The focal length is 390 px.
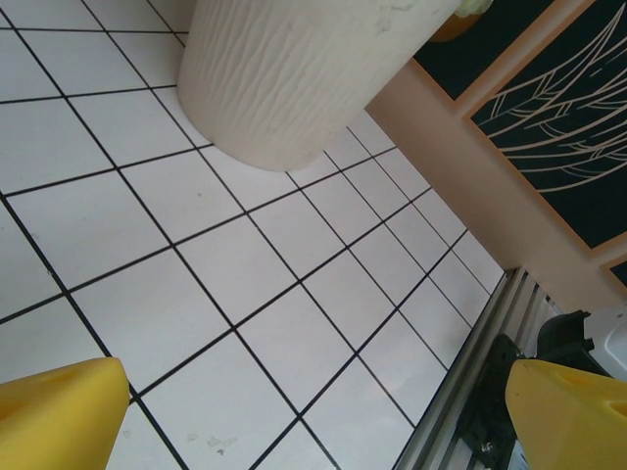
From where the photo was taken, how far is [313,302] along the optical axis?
0.431 meters

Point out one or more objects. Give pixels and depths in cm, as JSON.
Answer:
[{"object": "bin", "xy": [295, 79], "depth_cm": 38.4}]

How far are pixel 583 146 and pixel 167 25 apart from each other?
0.664 m

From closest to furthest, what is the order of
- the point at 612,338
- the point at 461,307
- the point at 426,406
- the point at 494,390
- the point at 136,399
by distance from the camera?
the point at 136,399 < the point at 612,338 < the point at 426,406 < the point at 494,390 < the point at 461,307

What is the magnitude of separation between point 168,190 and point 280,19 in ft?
0.659

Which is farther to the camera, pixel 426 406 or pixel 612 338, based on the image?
pixel 426 406

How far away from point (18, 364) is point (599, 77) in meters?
0.771

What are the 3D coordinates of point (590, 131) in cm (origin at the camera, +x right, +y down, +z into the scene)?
(43.5, -16.5, 59.9)

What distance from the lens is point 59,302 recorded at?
0.299 meters

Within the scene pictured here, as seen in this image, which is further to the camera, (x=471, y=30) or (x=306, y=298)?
(x=471, y=30)

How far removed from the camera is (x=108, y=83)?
0.442 meters

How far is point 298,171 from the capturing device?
536mm

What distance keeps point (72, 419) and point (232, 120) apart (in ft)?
1.322

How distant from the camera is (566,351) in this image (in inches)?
15.71

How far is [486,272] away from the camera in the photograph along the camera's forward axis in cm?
65.4

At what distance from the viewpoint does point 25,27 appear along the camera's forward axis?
16.62 inches

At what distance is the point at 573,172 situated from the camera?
24.86 inches

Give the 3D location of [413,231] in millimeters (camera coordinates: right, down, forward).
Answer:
(160, -9, 606)
